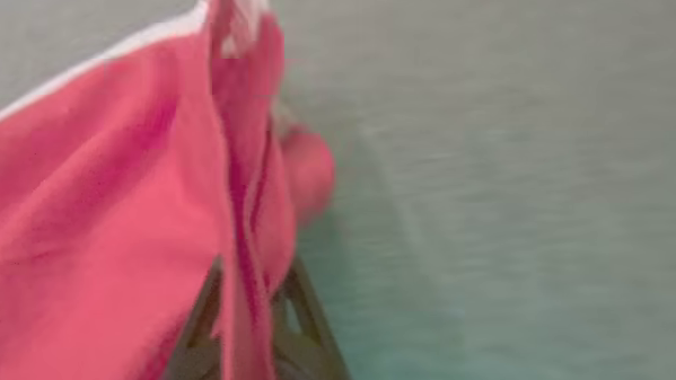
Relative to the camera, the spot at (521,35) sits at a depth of 20 cm.
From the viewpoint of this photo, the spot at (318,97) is 19 cm away.
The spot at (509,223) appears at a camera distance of 16 cm.
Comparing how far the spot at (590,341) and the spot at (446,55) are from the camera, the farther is the spot at (446,55).
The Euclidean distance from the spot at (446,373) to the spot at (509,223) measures 5 cm.
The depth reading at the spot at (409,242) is 16 cm.
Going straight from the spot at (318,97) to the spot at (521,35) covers 7 cm.
